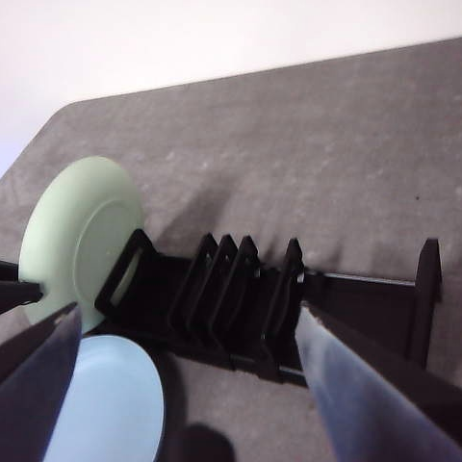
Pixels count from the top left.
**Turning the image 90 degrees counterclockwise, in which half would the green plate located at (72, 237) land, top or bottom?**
Bottom

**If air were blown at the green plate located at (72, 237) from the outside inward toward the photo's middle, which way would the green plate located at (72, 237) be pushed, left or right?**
Right

